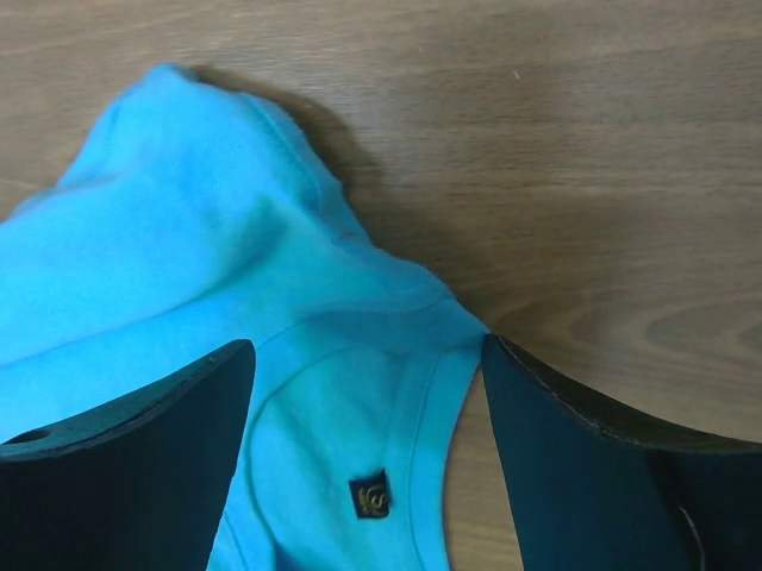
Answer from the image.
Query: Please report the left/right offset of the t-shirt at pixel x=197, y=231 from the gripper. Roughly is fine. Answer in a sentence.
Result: I'd say 5cm to the left.
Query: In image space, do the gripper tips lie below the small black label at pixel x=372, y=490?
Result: No.
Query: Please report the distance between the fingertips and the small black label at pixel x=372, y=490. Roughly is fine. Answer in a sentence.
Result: It's 7cm.
